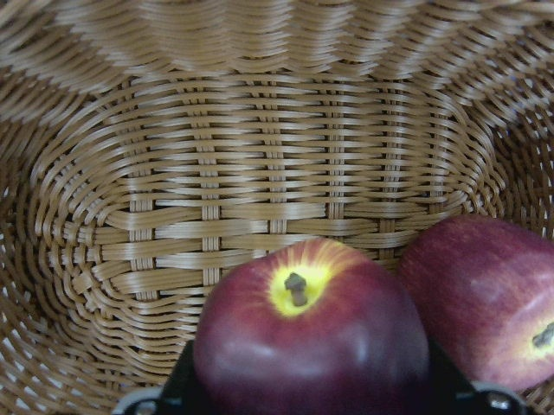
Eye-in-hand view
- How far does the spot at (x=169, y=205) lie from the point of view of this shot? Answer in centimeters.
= 19.9
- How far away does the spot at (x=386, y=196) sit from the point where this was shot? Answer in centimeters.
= 22.0
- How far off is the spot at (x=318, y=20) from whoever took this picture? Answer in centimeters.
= 16.3
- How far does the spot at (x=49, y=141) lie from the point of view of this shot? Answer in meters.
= 0.183
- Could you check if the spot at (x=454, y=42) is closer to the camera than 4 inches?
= Nope
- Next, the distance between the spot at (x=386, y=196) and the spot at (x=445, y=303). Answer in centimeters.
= 6.6
